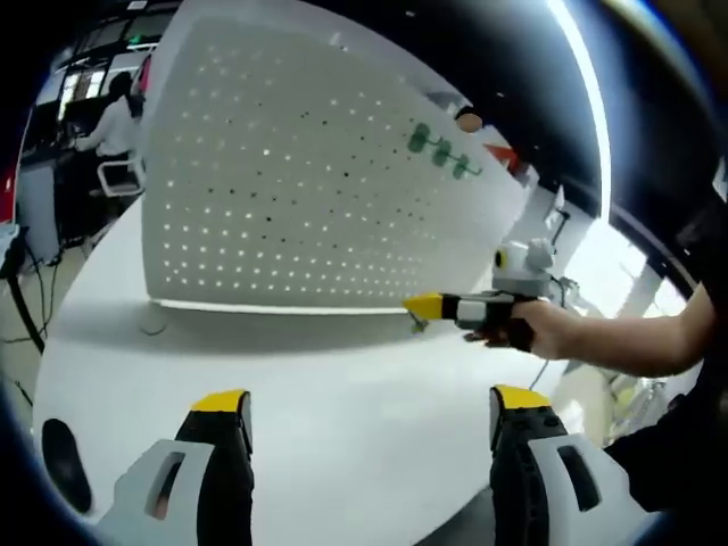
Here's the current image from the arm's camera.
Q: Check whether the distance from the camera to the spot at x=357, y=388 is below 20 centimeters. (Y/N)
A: N
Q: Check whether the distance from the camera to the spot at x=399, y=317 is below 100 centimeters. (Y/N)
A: Y
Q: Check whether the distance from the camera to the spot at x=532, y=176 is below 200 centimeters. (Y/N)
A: N
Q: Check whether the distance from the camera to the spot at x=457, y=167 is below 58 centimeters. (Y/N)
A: Y
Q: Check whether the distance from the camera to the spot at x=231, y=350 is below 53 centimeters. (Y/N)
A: Y
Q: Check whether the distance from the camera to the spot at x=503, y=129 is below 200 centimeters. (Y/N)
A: N
